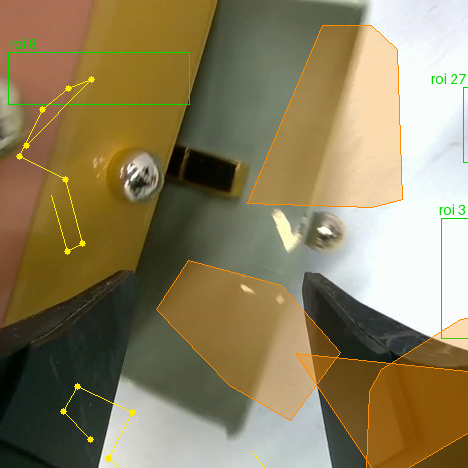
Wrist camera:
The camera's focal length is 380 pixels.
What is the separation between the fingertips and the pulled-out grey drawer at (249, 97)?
14.2 cm
